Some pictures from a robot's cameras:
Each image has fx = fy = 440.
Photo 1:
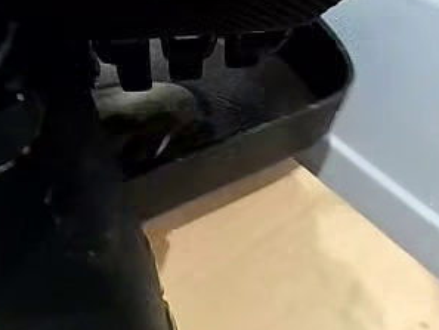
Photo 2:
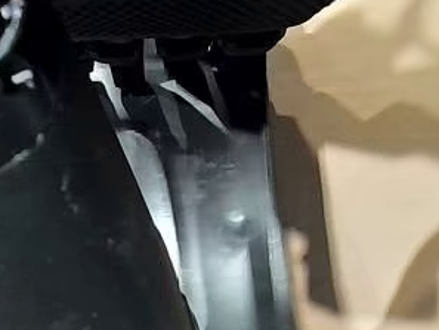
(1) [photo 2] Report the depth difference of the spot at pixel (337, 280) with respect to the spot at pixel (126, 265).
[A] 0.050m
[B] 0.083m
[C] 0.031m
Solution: [B] 0.083m
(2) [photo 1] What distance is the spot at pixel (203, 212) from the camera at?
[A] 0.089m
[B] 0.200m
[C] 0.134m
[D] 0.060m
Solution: [B] 0.200m
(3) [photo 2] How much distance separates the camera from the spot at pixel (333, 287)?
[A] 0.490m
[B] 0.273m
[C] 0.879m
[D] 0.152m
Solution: [D] 0.152m
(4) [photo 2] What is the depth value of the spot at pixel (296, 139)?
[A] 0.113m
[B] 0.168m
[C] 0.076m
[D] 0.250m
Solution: [B] 0.168m
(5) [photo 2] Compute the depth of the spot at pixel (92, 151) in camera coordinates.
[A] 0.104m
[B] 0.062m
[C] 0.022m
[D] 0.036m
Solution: [B] 0.062m
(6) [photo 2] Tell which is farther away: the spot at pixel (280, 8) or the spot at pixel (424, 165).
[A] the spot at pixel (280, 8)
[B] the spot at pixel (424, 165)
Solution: [B] the spot at pixel (424, 165)
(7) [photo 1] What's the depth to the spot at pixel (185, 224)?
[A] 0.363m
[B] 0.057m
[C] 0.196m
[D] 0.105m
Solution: [C] 0.196m
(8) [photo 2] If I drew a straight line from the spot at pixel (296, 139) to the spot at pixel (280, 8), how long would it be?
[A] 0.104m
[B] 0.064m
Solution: [A] 0.104m
